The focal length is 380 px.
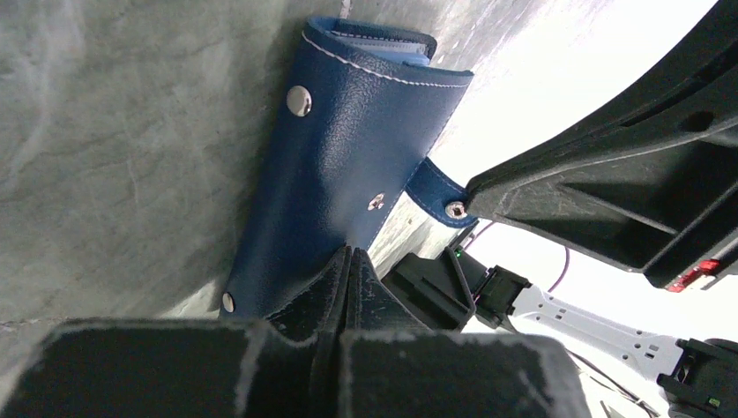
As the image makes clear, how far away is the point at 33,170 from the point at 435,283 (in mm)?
306

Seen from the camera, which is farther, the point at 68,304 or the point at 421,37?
the point at 421,37

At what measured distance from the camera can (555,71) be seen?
0.417 metres

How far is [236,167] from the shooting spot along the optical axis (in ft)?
0.326

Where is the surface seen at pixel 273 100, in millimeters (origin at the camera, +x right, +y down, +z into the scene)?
(-24, -27, 95)

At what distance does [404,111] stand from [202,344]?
86mm

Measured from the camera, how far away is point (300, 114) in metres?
0.093

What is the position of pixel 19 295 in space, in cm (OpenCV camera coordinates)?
(-6.7, 1.7, 7.2)

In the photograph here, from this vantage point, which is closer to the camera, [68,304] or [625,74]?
[68,304]

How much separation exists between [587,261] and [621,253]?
71.5cm

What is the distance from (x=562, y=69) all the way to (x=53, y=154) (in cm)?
50.5

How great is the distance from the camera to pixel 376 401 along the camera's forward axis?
30 mm

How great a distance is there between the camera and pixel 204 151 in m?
0.087

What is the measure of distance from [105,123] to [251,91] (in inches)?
1.24

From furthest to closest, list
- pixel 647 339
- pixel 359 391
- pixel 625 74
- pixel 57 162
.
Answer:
pixel 625 74
pixel 647 339
pixel 57 162
pixel 359 391

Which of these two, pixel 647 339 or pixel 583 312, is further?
pixel 583 312

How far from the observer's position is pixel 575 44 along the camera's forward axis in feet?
1.362

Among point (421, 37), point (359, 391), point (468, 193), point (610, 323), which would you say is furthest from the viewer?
point (610, 323)

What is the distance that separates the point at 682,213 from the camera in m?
0.144

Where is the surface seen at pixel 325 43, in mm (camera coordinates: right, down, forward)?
(-9, -36, 83)

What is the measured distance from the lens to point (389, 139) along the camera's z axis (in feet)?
0.362

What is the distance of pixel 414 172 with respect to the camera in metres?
0.151
